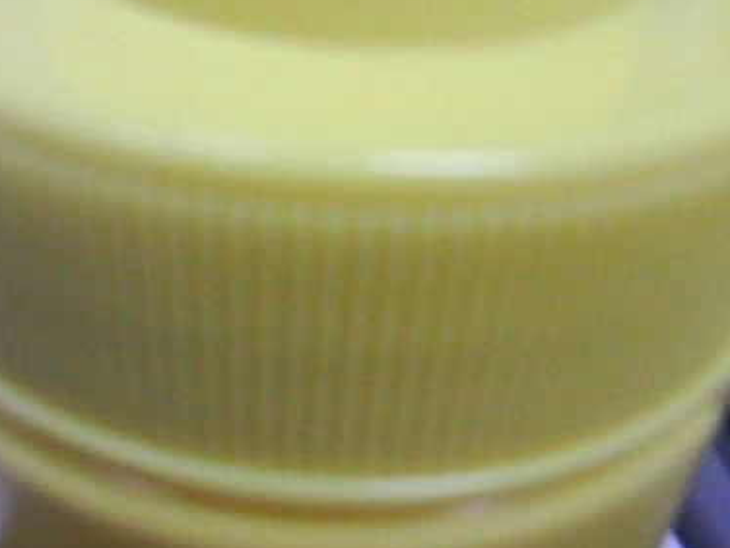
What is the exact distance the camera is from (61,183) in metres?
0.042

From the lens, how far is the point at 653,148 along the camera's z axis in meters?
0.053

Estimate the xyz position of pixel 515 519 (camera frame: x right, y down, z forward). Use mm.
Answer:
(7, 12, 48)

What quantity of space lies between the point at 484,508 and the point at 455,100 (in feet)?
0.067

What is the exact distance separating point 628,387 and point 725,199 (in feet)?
0.263

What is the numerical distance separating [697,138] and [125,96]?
3.20 inches

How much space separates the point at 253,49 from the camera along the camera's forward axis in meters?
0.050

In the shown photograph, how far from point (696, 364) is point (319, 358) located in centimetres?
9.9

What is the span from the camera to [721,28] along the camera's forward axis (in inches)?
3.15

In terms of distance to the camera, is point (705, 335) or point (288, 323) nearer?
point (288, 323)

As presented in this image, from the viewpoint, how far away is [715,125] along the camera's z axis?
118mm

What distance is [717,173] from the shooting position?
11.9 cm

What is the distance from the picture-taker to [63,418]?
0.148 feet

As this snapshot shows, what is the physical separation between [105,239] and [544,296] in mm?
21

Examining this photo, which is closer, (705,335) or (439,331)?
(439,331)

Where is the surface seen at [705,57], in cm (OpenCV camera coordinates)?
(2.5, -1.6, 7.3)

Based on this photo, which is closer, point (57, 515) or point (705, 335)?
point (57, 515)

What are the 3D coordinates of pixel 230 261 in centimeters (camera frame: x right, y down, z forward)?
(-0.6, -0.1, 4.2)

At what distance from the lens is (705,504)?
0.385 meters

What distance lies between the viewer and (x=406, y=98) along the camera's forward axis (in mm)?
48
